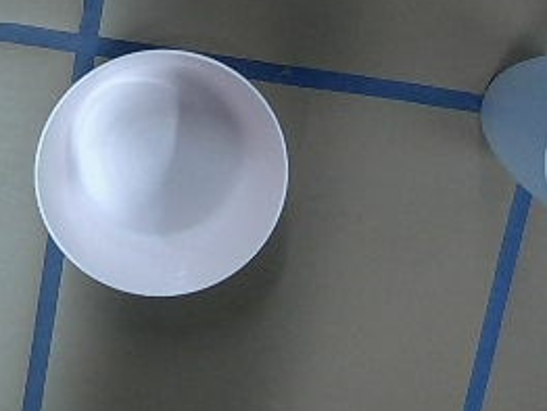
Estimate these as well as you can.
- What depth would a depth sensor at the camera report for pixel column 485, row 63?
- 50.8 centimetres.
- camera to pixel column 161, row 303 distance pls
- 51.5 centimetres.
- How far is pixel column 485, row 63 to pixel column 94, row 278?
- 22.7 centimetres.
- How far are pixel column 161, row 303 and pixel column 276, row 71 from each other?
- 13.7 centimetres.
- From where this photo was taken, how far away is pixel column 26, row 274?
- 49.9 centimetres.
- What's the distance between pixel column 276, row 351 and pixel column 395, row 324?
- 6.6 centimetres.
